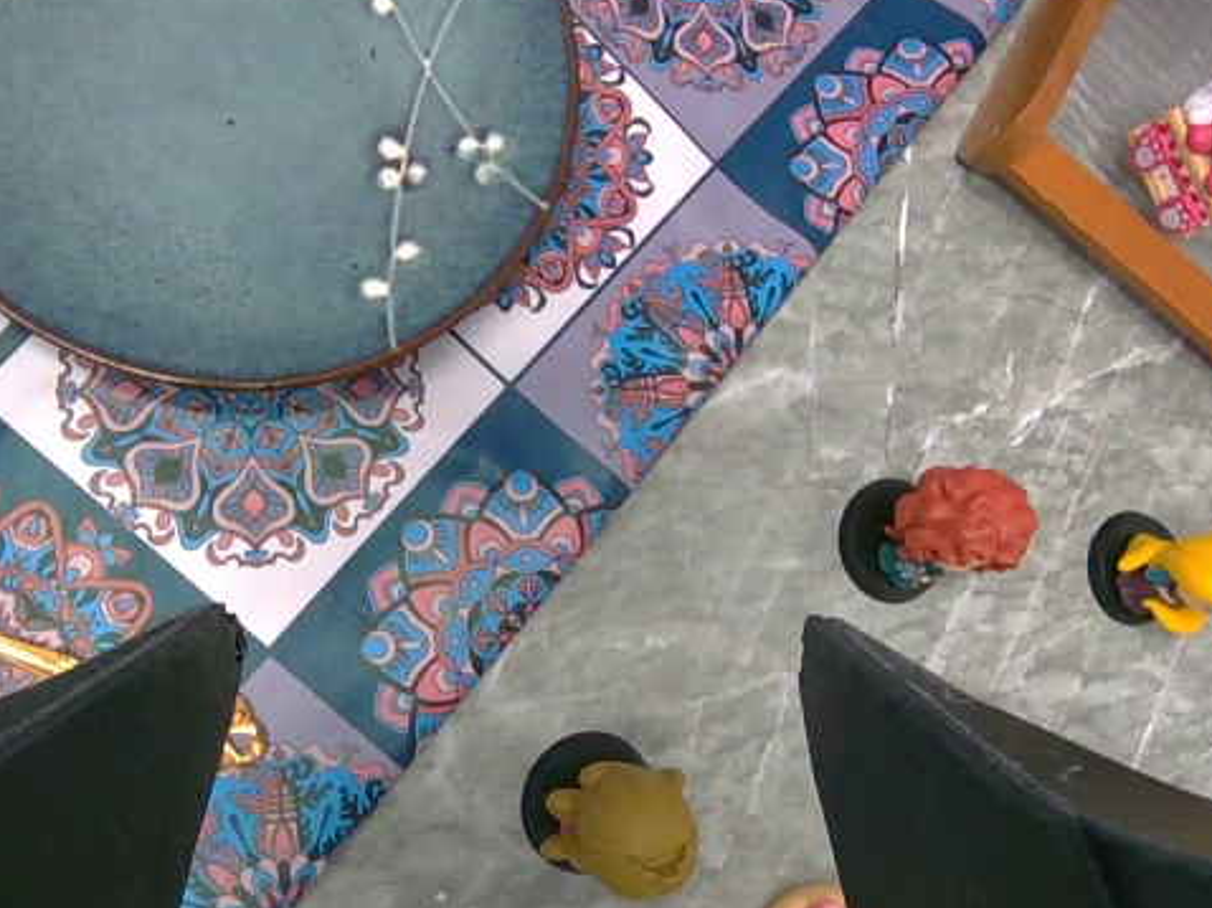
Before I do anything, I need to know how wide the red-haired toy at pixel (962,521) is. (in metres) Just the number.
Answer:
0.033
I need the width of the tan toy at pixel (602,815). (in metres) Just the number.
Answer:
0.038
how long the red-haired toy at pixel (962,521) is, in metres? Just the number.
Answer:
0.067
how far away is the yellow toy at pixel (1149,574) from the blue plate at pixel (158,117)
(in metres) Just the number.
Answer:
0.387
